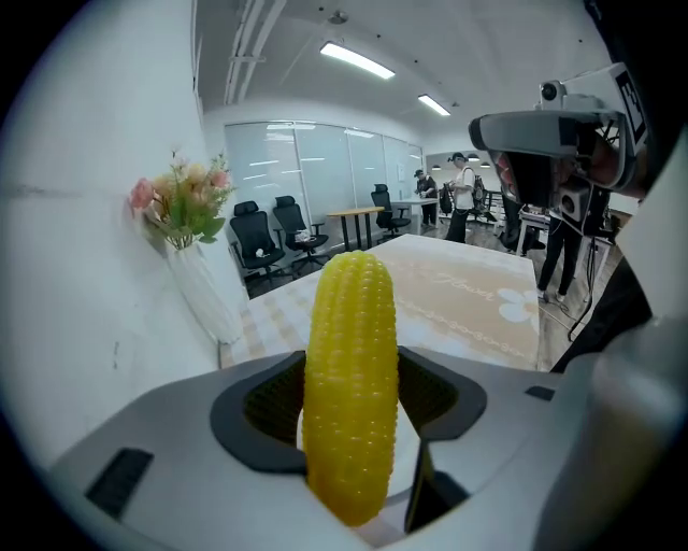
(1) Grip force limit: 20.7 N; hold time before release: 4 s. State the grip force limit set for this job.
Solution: 20.7 N
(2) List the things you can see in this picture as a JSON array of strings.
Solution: ["yellow corn cob", "gripper jaws", "table with a patterned cloth", "white vase", "flowers", "black office chairs", "wooden-topped table", "glass partition", "ceiling lights", "people", "grey device with a camera and cables"]
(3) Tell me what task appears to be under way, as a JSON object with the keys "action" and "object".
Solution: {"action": "holding between the gripper jaws", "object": "yellow corn cob"}
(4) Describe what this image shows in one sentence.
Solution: A gripper holds a yellow corn cob in front of a table with a patterned cloth, with a vase of flowers on the left and office chairs and people in the room behind.
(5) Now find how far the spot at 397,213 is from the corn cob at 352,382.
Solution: The spot at 397,213 lies at a distance from the corn cob at 352,382 of about 342.4cm.
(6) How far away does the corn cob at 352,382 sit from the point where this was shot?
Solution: Seen from the camera, the corn cob at 352,382 lies at a depth of 7.8cm.
